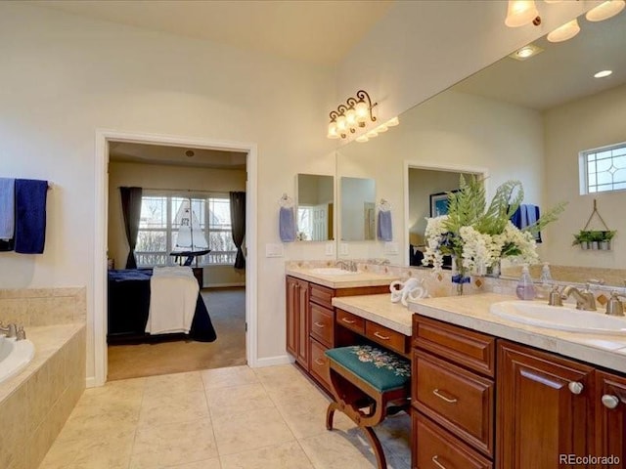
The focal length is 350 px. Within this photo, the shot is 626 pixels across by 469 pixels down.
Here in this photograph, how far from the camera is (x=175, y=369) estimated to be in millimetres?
3141

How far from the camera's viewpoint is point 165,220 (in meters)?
7.65

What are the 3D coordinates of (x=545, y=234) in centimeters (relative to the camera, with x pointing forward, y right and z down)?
(172, 116, 0)

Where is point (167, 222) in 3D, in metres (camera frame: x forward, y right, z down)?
(7.66, -3.22, -0.27)

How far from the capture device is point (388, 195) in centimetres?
296

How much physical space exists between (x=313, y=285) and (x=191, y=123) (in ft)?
5.85

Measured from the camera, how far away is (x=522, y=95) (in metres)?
1.85

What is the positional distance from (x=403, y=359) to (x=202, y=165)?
22.3ft

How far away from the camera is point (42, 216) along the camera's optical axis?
2.59 metres

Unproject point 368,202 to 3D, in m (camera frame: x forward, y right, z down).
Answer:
(3.22, 0.52, -0.30)

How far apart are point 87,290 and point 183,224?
16.8ft

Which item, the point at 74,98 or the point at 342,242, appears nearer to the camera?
the point at 74,98

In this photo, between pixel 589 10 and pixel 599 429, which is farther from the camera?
pixel 589 10

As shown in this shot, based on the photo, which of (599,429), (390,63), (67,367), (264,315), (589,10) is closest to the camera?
(599,429)

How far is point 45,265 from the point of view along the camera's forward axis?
2666 millimetres

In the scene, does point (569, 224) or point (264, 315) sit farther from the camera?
point (264, 315)

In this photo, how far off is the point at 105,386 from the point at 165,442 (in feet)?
3.60

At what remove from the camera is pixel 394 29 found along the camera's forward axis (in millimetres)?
2670

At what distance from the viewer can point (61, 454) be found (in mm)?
1909

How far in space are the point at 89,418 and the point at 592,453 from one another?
268 centimetres

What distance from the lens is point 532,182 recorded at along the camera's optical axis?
1.81 meters

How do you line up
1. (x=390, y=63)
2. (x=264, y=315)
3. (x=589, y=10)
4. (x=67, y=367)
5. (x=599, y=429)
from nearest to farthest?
(x=599, y=429), (x=589, y=10), (x=67, y=367), (x=390, y=63), (x=264, y=315)

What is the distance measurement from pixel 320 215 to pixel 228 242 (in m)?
5.13
